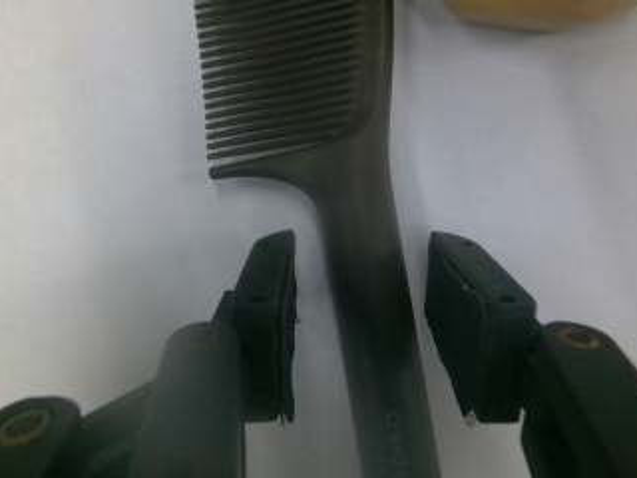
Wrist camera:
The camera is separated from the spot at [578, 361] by 6.0 cm.
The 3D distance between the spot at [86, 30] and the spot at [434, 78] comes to 9.5 cm.
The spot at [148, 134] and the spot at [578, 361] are 11.1 cm apart.
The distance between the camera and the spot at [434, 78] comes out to 11.2 cm.
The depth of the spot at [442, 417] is 11.4 cm.
